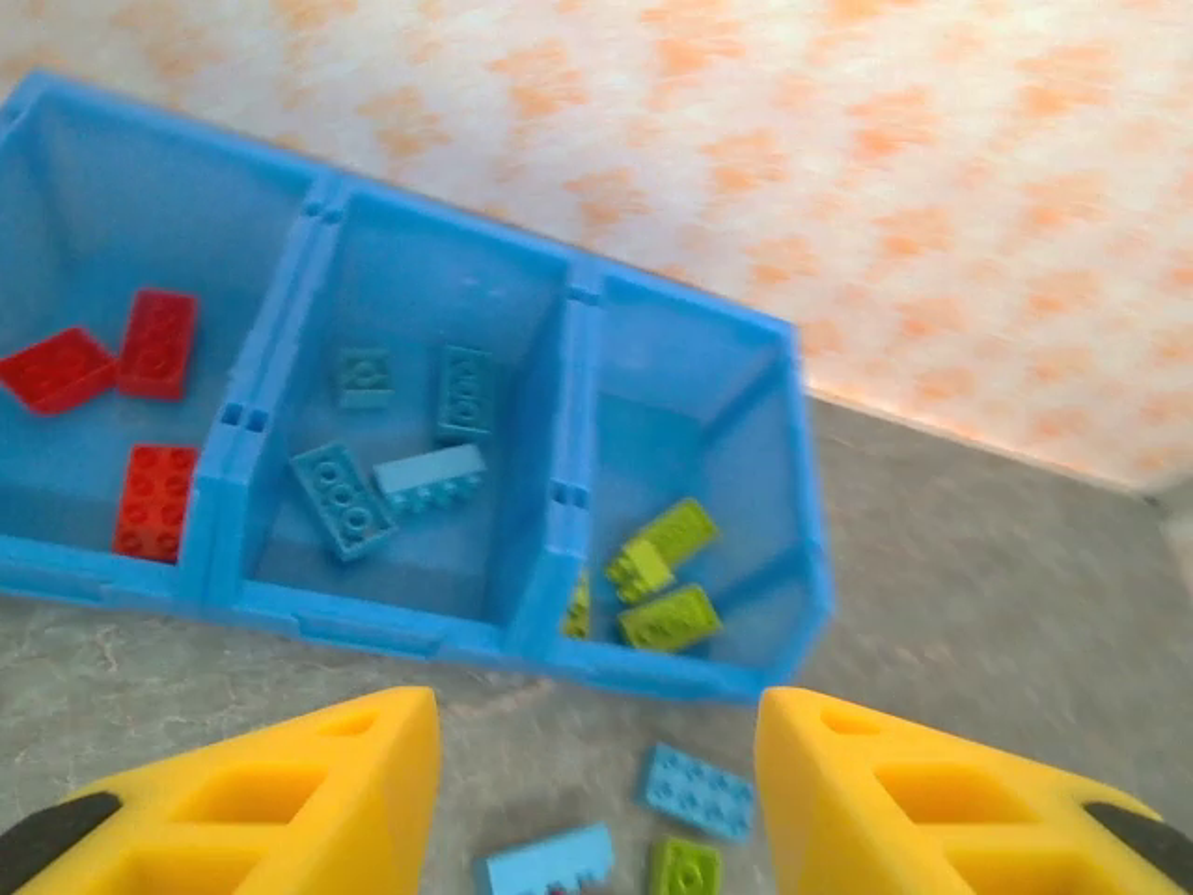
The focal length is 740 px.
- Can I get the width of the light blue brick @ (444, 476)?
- That'd be about 32 mm.
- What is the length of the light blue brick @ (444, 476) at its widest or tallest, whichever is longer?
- Estimated 63 mm.
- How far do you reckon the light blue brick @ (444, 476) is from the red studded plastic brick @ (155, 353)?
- Best guess: 176 mm.
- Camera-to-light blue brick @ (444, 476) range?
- Maybe 429 mm.
